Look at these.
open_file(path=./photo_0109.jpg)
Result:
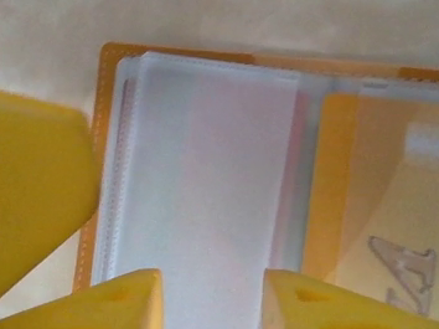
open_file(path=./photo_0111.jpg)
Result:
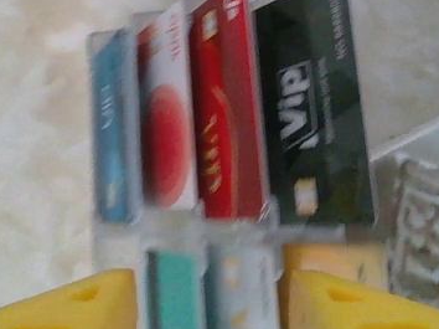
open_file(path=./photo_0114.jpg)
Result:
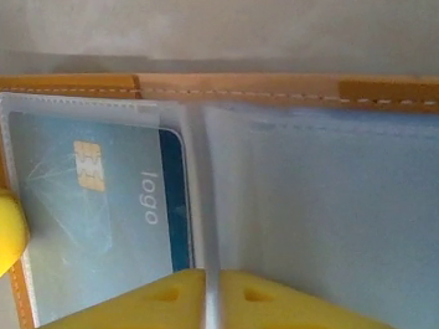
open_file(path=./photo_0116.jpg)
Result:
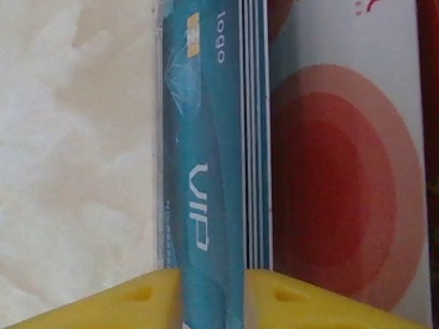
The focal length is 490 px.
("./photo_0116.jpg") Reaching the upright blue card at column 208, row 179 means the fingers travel 0 inches to the left, 0 inches up and 1 inch forward.
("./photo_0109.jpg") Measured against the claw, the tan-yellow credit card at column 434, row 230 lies right.
